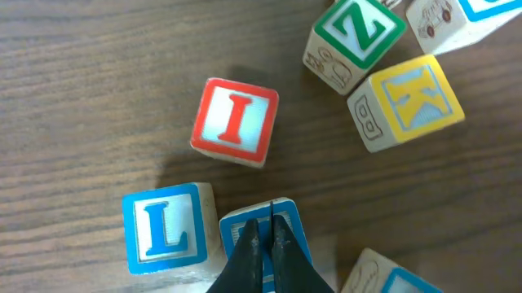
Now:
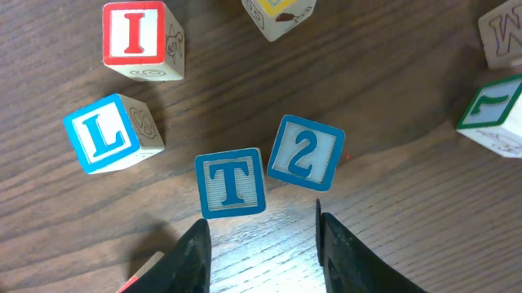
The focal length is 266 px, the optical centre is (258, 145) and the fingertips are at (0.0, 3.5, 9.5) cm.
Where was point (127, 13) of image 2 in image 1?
[233, 94]
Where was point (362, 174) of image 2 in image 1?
out of view
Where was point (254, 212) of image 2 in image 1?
out of view
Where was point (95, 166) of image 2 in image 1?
[143, 267]
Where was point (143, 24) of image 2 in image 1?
[248, 112]
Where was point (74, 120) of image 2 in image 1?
[136, 202]
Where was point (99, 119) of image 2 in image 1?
[167, 209]
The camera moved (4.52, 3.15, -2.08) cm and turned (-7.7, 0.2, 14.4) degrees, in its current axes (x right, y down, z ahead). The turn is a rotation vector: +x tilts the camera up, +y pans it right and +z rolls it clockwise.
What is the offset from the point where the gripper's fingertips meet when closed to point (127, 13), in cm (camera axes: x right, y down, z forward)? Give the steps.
In image 1: (233, 94)
Lens distortion: small
Without the rotation = (233, 94) rotated by (7.7, -0.2, -14.4) degrees = (214, 64)
Shift in x = 214 − 127 = 87 px
Pixels from centre = 214 − 258 = -44 px
Depth = (focal length × move right − pixels from centre × move ahead) ÷ shift = (266 × 4.52 − (-44) × (-2.08)) ÷ 87 = (1202.32 − 91.52) ÷ 87 = 1110.8 ÷ 87 = 12.8 cm
Right of the camera ≈ -6.4 cm
Down from the camera ≈ -6.5 cm
From the fingertips = (right, down, depth) − fingertips = (-6.4, -6.5, 12.8) − (0.0, 3.5, 9.5) = (-6.4, -10.0, 3.3) cm
Between the fingers? no
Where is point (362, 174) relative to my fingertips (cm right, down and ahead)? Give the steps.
In image 1: out of view, so can't triangulate
Depth ≈ 15.0 cm
Right of the camera = (x − centre x) × depth ÷ focal length = (362 − 258) × 15.0 ÷ 266 = 5.9 cm
Down from the camera = (y − centre y) × depth ÷ focal length = (174 − 145) × 15.0 ÷ 266 = 1.6 cm
From the fingertips = (right, down, depth) − fingertips = (5.9, 1.6, 15.0) − (0.0, 3.5, 9.5) = (5.9, -1.9, 5.5) cm
Between the fingers? no
